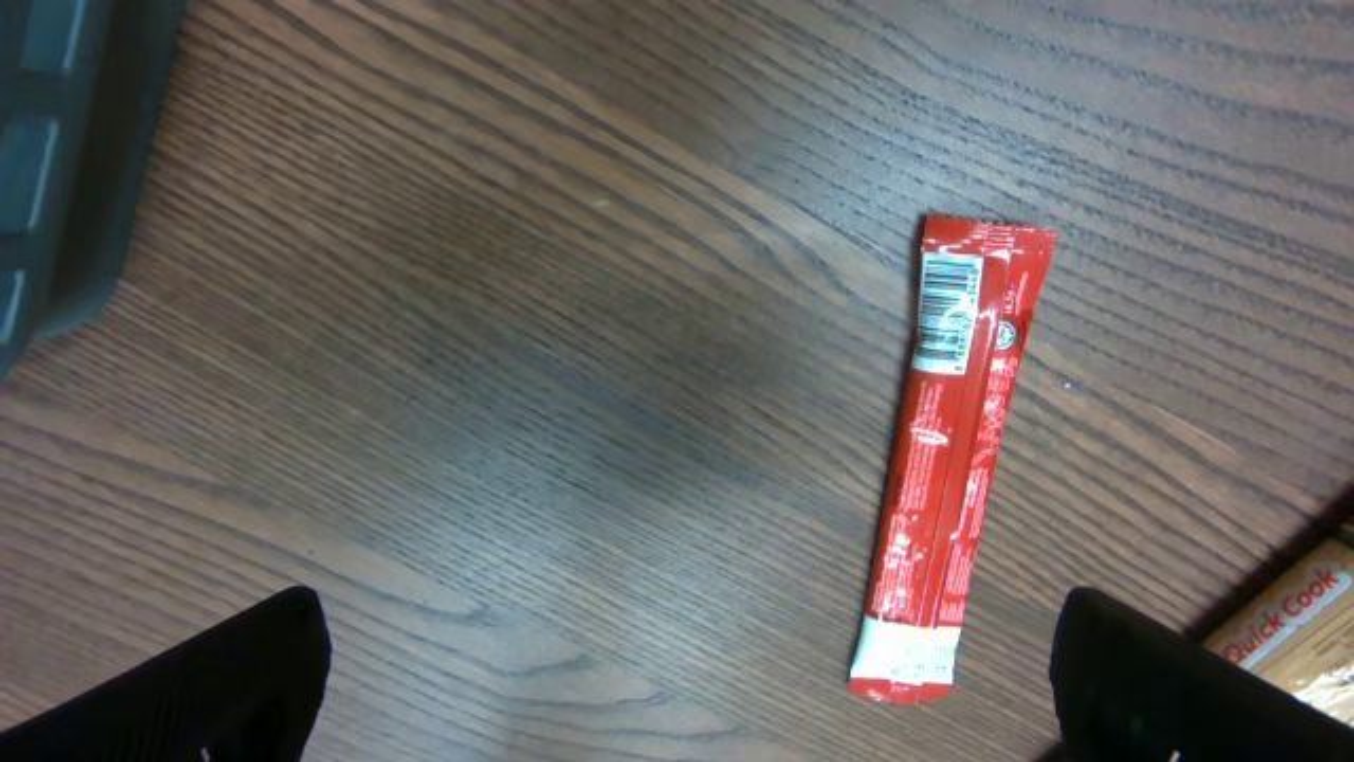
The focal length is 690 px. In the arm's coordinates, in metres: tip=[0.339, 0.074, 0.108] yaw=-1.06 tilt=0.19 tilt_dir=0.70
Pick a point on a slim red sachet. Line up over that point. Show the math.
Slim red sachet: at (984, 257)
Where the gripper would land: (692, 390)
Offset right in the picture ≈ 0.079 m
Offset up in the picture ≈ 0.041 m
Picture right, in the arm's axes = (cos(yaw), sin(yaw)) = (cos(-1.06), sin(-1.06)) = (0.489, -0.872)
Picture up, in the arm's axes = (-sin(yaw), cos(yaw)) = (0.872, 0.489)
Move = offset right · picture right + offset up · picture up = 0.079 · (0.489, -0.872) + 0.041 · (0.872, 0.489) = (0.074, -0.049) m
Target = tip + move = (0.339, 0.074) + (0.074, -0.049) = (0.413, 0.025) m
Distance to move = √(0.074² + (-0.049)²) = 0.089 m
Lined up before moving (within 0.02 m)? 0.089 ≥ 0.02, so no
